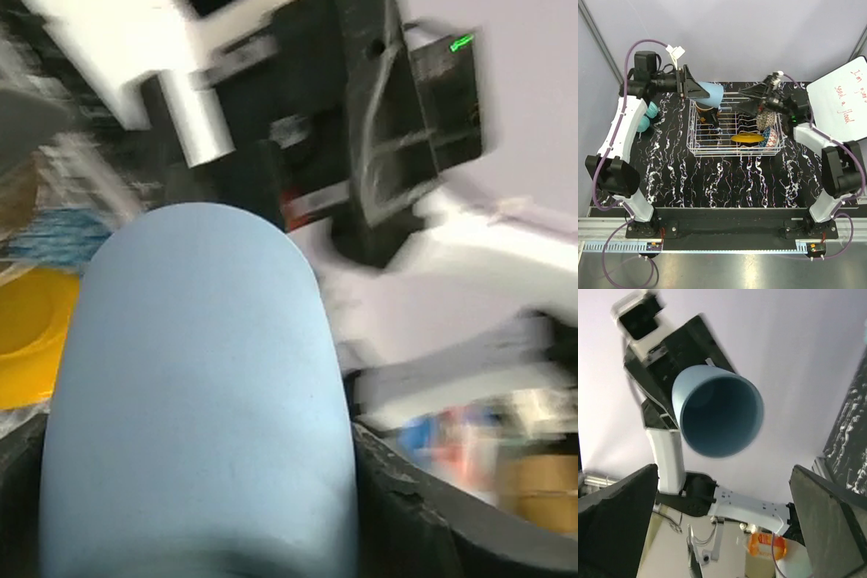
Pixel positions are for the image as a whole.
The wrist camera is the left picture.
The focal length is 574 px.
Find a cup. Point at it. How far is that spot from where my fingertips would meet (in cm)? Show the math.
Where the fingertips would meet: at (202, 430), depth ≈ 14.9 cm
Cup: at (194, 367), depth ≈ 10.7 cm
Forward = object depth - fingertip depth = 10.7 - 14.9 = -4.2 cm
Right of the fingertips ≈ -0.1 cm
Down from the fingertips ≈ -1.7 cm
Total distance = √(forward² + right² + down²) = √((-4.2)² + (-0.1)² + (-1.7)²) = 4.5 cm
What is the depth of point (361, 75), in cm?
23.1
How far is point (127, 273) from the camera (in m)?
0.133
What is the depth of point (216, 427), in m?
0.098
